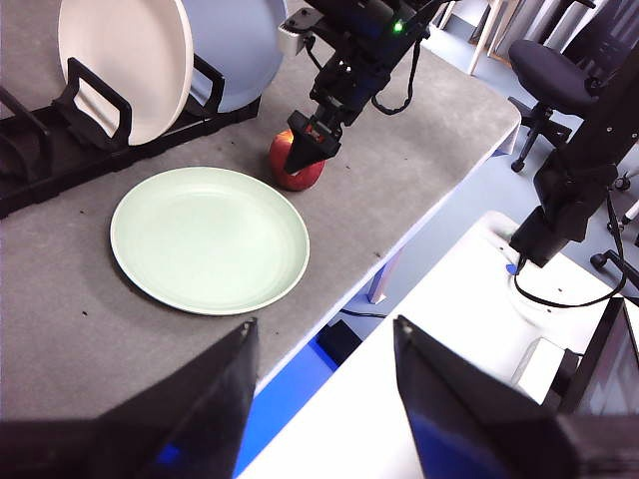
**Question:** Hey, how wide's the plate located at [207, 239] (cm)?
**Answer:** I'd put it at 20.0 cm.

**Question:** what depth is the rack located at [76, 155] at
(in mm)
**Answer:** About 510 mm from the camera.

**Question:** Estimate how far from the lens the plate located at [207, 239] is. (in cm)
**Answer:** Its depth is about 49.0 cm.

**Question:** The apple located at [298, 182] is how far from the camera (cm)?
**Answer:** Somewhere near 56.4 cm.

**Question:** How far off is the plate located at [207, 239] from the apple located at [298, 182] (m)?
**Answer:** They're about 0.139 m apart.

